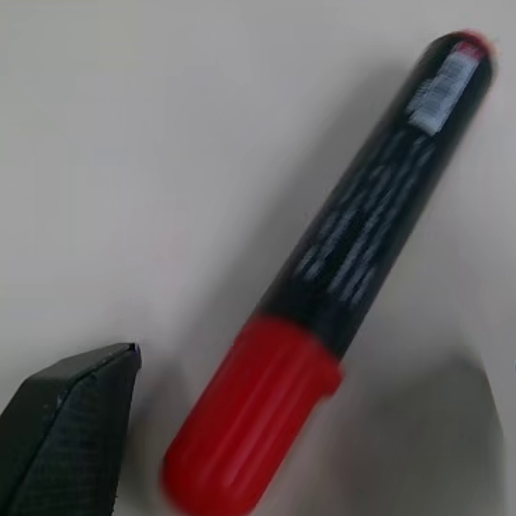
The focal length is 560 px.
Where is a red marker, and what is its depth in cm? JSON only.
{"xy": [280, 369], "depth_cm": 9.0}
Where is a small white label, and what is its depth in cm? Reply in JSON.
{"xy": [429, 108], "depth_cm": 11.2}
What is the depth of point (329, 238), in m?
0.100
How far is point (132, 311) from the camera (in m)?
0.106
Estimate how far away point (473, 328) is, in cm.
11.3
